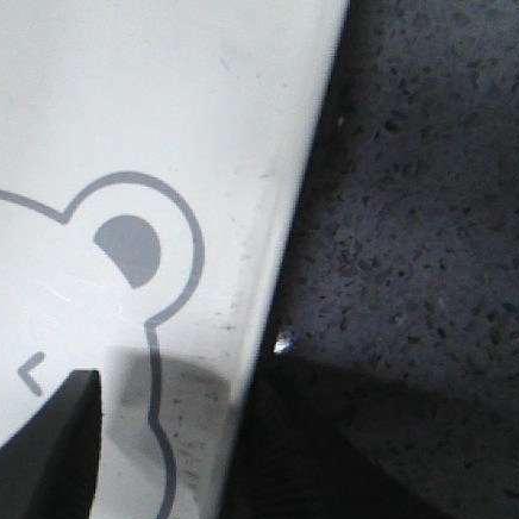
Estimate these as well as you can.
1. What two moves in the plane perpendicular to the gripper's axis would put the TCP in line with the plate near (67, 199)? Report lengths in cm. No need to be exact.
left: 3 centimeters / up: 4 centimeters
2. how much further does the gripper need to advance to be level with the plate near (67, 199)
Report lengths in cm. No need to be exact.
around 3 centimeters
